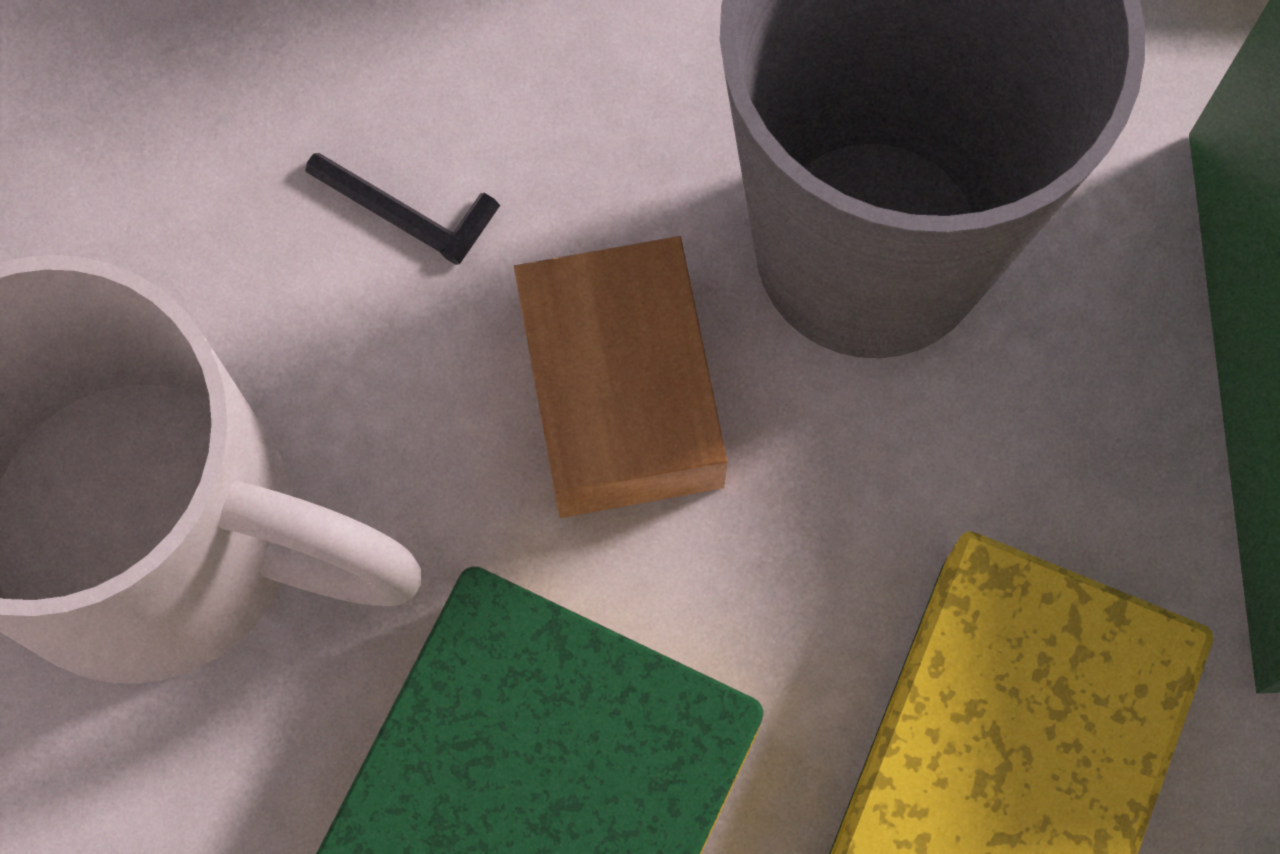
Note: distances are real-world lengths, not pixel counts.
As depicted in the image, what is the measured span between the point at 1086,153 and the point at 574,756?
0.527ft

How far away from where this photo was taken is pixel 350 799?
1.439 ft

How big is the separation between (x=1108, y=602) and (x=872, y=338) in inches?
3.05

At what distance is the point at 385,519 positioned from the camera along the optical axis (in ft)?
1.587

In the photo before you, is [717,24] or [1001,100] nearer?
[1001,100]

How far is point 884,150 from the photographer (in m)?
0.503

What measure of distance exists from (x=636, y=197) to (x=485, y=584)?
108mm

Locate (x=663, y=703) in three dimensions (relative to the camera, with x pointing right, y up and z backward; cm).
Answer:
(0.5, -5.8, -44.3)

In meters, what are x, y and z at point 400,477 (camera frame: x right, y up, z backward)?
(-0.055, -0.012, -0.486)

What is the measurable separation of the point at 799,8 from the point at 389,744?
173 mm

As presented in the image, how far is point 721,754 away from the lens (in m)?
0.440

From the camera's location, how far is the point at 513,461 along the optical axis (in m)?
0.487

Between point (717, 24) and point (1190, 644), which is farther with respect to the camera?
point (717, 24)

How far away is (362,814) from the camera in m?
0.438

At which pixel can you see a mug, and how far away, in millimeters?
(133, 475), 483 millimeters

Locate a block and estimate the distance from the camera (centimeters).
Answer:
[621,376], 46.7 centimeters

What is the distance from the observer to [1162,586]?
478mm

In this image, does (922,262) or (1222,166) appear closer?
(922,262)

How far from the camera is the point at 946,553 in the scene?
0.481m
